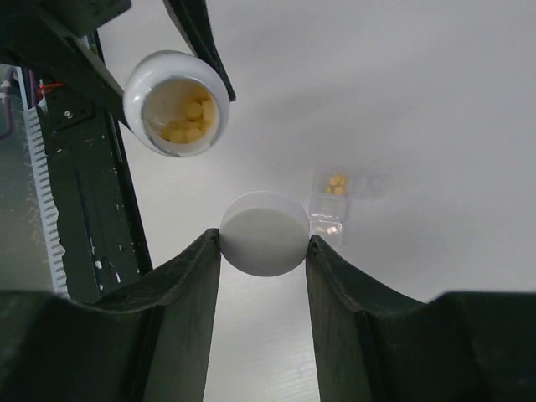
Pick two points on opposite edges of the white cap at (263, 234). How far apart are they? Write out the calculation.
Physical size ≈ 3.9 cm
Endpoints: (254, 275), (274, 191)
Size in the image = √((274 − 254)² + (275 − 191)²) = 86 px
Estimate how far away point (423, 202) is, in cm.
36.3
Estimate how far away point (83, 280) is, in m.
0.425
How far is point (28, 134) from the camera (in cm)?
48.0
